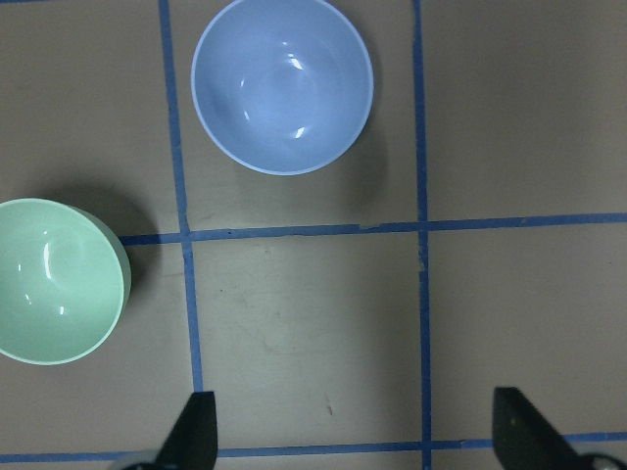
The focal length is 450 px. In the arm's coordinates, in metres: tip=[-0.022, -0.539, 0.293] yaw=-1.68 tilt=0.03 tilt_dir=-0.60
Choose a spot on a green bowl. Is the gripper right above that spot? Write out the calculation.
Green bowl: pixel (64, 263)
Where the gripper would land: (326, 266)
Offset right in the picture ~ -0.266 m
Offset up in the picture ~ 0.009 m
Picture right, in the arm's axes = (cos(yaw), sin(yaw)) = (cos(-1.68), sin(-1.68)) = (-0.109, -0.994)
Picture up, in the arm's axes = (-sin(yaw), cos(yaw)) = (0.994, -0.109)
Move = offset right * picture right + offset up * picture up = -0.266 * (-0.109, -0.994) + 0.009 * (0.994, -0.109) = (0.038, 0.263) m
Goal = tip + move = (-0.022, -0.539) + (0.038, 0.263) = (0.016, -0.276) m
Distance to move = sqrt(0.038**2 + 0.263**2) = 0.266 m
Lined up (within 0.02 m)? 0.266 >= 0.02, so no
